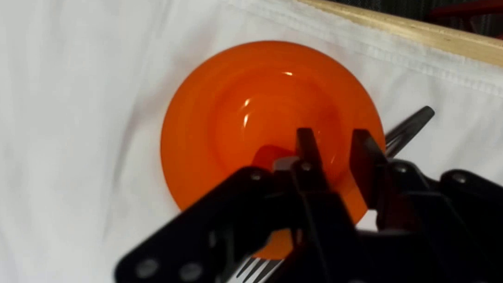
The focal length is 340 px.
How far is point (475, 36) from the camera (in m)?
0.215
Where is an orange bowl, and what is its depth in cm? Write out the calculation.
Position in the image: (270, 88)
Edges: (164, 121), (383, 136)
Size in the image = √((383 - 164)² + (136 - 121)²) = 220 px
True size ≈ 12.8 cm
Depth = focal length · true size / size in the image = 340 · 12.8 / 220 = 19.8 cm
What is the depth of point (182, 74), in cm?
22.1
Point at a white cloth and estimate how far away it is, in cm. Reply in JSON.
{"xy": [104, 21], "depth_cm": 21.9}
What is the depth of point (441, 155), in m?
0.218
